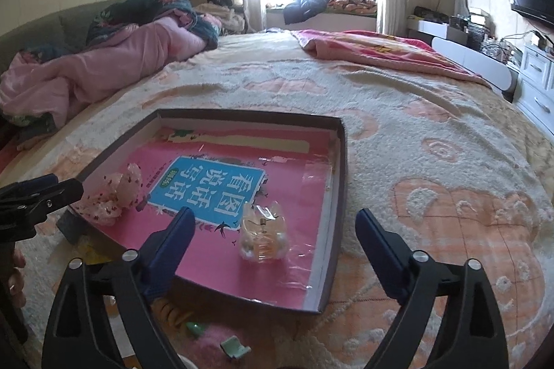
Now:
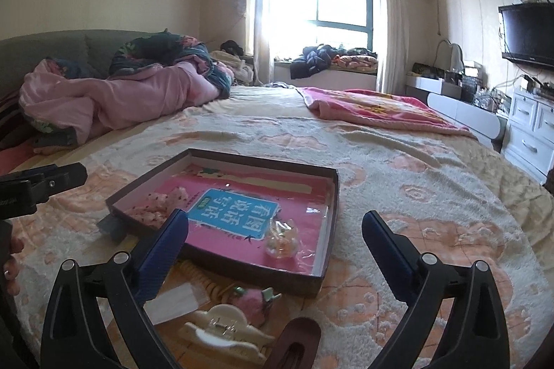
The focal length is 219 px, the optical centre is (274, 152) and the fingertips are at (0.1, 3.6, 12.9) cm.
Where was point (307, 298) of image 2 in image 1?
[302, 322]
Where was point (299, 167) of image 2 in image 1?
[292, 117]
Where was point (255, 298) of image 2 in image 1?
[215, 346]
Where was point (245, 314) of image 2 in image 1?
[203, 367]
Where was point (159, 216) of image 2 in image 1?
[106, 208]
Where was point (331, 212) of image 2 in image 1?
[337, 182]
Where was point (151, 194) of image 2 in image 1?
[107, 176]
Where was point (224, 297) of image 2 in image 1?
[182, 328]
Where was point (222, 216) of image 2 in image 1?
[189, 195]
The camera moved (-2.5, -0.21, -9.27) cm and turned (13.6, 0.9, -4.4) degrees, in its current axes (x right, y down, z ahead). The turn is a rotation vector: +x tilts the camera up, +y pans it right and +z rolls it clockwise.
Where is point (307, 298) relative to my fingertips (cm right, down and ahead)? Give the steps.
Same point in image 1: (302, 322)
Lens distortion: too large to triangulate
Depth by eye ≈ 17.5 cm
Right of the camera ≈ 3.2 cm
Down from the camera ≈ 14.2 cm
From the fingertips = (right, down, depth) − fingertips = (3.2, 14.2, 17.5) − (0.1, 3.6, 12.9) = (3.1, 10.6, 4.6) cm
Is that point where the fingertips would close? no
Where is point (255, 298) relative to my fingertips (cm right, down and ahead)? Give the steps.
Same point in image 1: (215, 346)
Lens distortion: too large to triangulate
Depth by eye ≈ 14.3 cm
Right of the camera ≈ -1.5 cm
Down from the camera ≈ 11.5 cm
From the fingertips = (right, down, depth) − fingertips = (-1.5, 11.5, 14.3) − (0.1, 3.6, 12.9) = (-1.6, 7.9, 1.4) cm
Is that point where the fingertips would close? no
